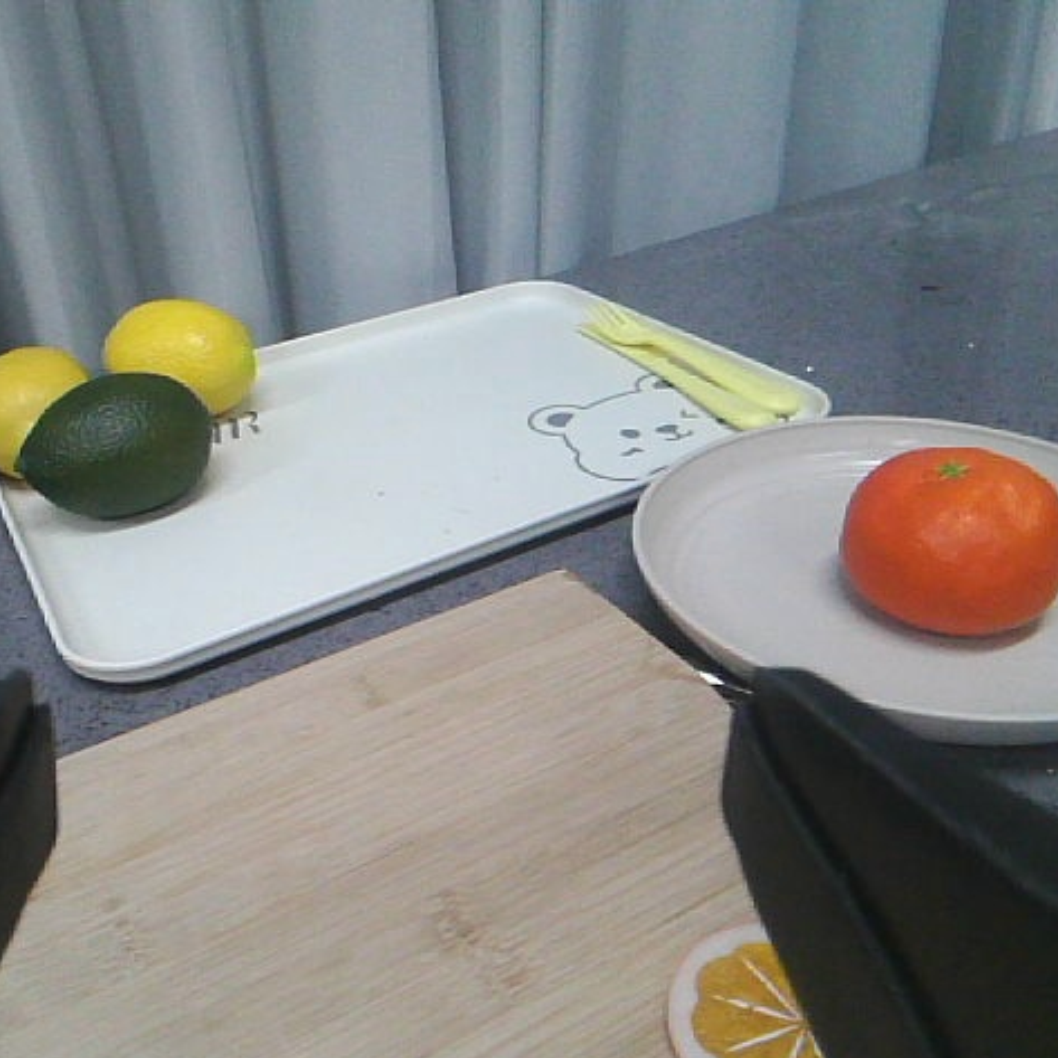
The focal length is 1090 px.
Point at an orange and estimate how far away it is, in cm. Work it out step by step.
Location: (953, 531)
Edges: (953, 448), (953, 634)
Apparent size = 634 - 448 = 186 px
True size ~ 6.4 cm
Distance from the camera = focal length * true size / apparent size = 1090 * 6.4 / 186 = 37.5 cm
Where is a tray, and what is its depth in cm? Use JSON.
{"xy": [401, 446], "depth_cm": 55.5}
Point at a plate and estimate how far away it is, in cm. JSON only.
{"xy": [739, 524], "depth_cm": 46.0}
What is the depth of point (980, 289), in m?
0.677
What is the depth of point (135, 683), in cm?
40.7
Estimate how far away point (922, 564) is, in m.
0.367
